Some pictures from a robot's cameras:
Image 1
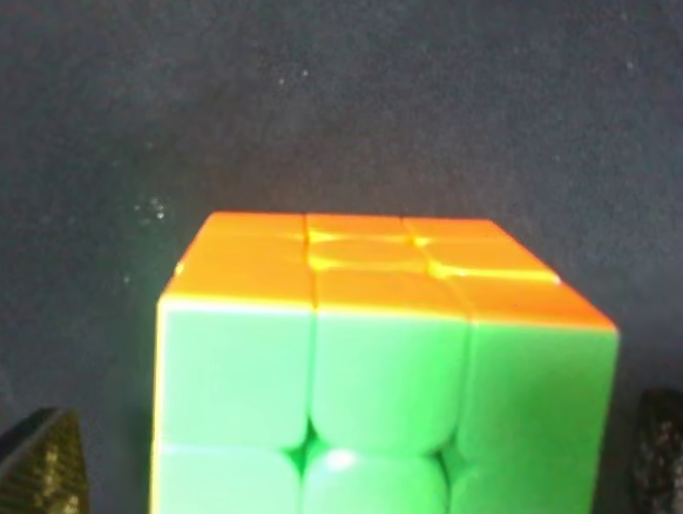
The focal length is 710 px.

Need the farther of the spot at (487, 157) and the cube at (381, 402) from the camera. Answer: the spot at (487, 157)
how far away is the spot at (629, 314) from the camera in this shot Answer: approx. 147 millimeters
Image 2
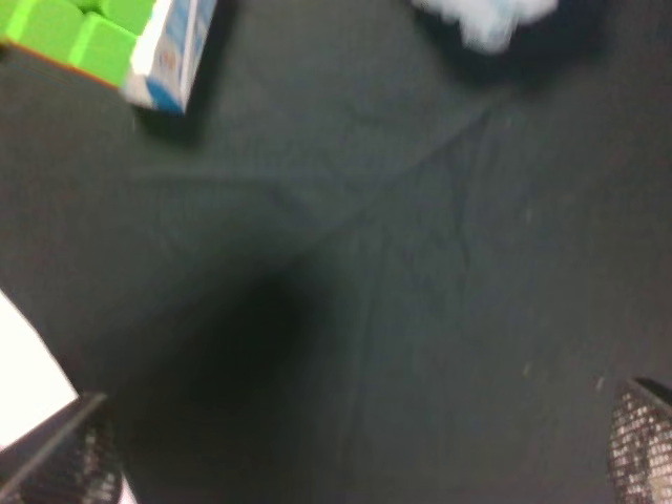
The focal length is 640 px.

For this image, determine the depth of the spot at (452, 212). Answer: approx. 401 millimeters
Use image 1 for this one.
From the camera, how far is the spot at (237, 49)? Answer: approx. 130 millimeters
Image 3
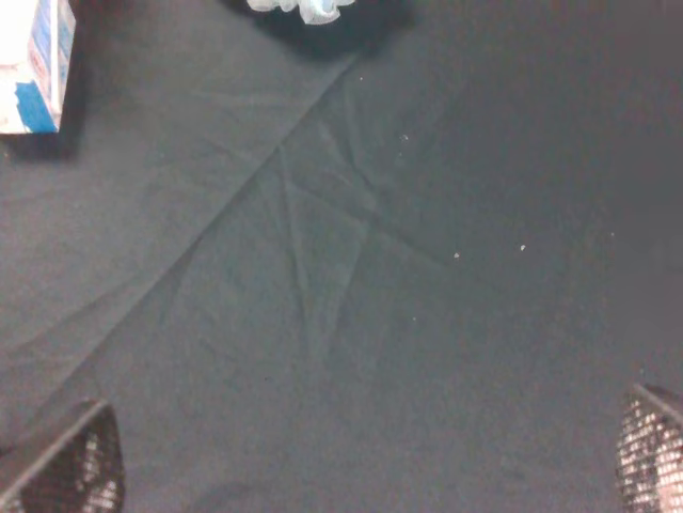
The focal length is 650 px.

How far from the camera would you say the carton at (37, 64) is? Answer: approx. 401 millimeters
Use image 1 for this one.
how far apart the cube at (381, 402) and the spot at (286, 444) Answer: approx. 13 millimeters
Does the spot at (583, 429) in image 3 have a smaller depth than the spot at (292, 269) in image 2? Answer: yes
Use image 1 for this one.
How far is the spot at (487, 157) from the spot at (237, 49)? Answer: approx. 51 millimeters
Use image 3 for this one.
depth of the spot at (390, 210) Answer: approx. 408 millimeters
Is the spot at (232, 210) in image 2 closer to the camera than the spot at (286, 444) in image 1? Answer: no
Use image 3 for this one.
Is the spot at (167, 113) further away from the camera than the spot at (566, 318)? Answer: yes
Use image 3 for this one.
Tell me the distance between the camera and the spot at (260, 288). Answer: approx. 376 millimeters
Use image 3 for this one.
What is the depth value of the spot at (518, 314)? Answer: approx. 376 millimeters
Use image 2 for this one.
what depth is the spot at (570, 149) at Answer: approx. 402 millimeters
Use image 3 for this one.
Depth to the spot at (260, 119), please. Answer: approx. 440 millimeters
